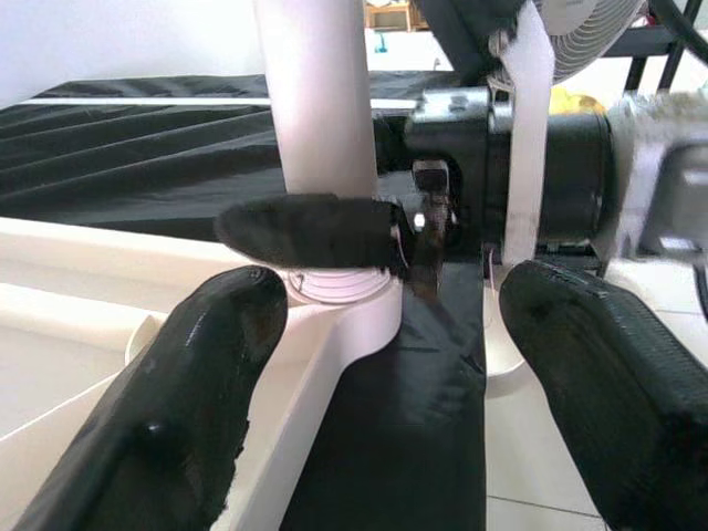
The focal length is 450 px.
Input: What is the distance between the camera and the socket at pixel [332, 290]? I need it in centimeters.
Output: Looks like 19.8 centimeters.
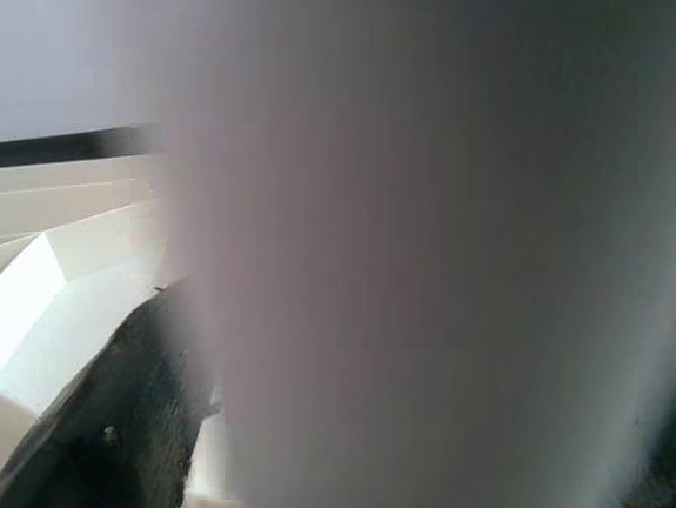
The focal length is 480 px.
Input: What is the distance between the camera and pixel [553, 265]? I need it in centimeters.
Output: Looks like 6.2 centimeters.
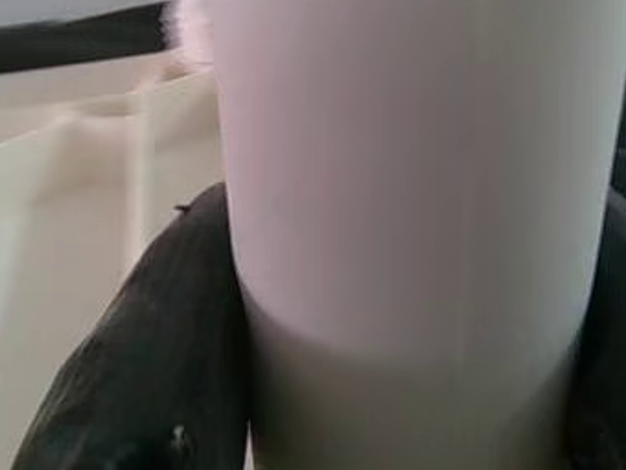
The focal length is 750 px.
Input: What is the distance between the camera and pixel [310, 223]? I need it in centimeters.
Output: Looks like 6.1 centimeters.
